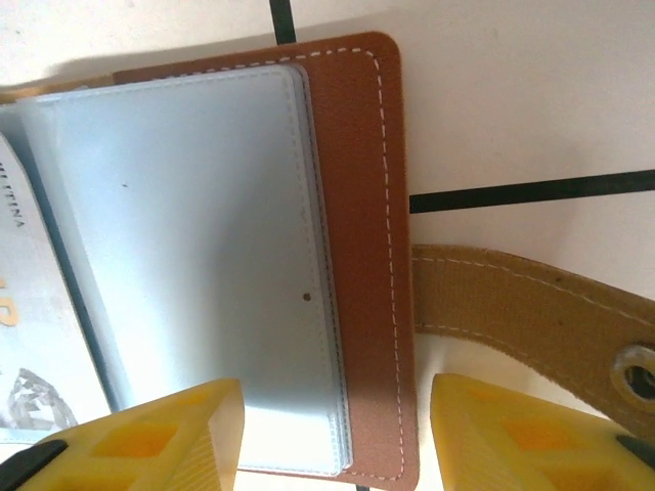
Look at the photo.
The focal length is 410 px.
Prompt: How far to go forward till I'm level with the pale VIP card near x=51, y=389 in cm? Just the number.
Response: 1.4

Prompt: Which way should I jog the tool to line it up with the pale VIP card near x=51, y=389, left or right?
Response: left

